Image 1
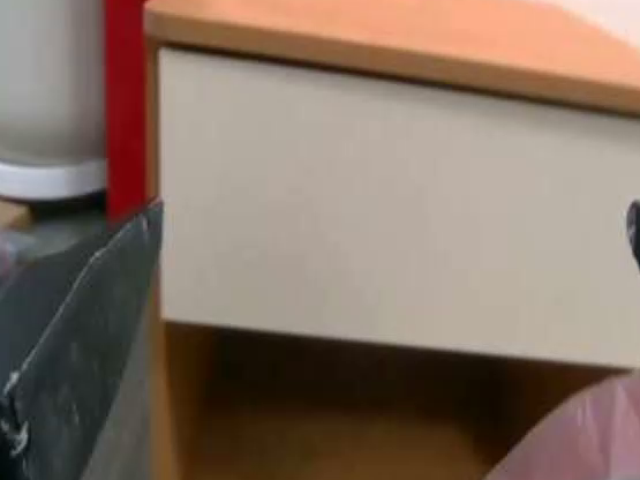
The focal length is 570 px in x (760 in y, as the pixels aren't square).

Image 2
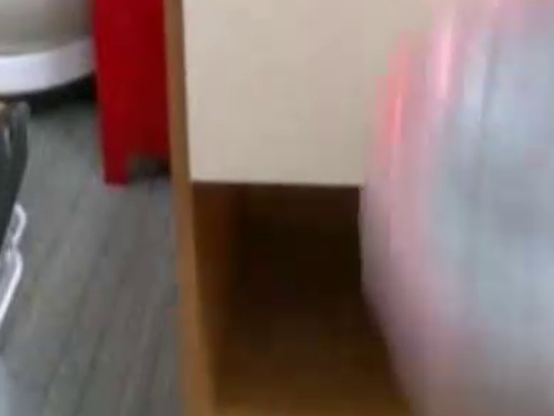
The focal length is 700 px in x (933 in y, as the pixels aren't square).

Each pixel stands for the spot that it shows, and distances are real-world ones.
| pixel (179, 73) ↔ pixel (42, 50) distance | 75.4 centimetres |
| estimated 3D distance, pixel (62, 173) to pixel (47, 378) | 32.6 centimetres |
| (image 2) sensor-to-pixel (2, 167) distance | 11.1 centimetres |
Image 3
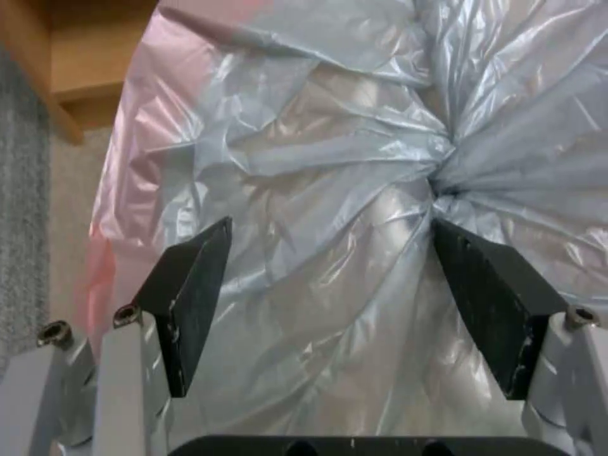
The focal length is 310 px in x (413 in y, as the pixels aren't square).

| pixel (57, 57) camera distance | 36.3 centimetres |
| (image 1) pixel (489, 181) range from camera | 36.5 centimetres |
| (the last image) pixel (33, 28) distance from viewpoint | 33.6 centimetres |
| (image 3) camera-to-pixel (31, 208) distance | 38.0 centimetres |
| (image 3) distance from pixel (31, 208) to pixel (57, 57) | 14.1 centimetres |
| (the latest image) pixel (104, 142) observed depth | 41.6 centimetres |
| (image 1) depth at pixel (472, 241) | 38.1 centimetres |
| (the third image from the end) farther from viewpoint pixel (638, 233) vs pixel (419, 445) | pixel (419, 445) |
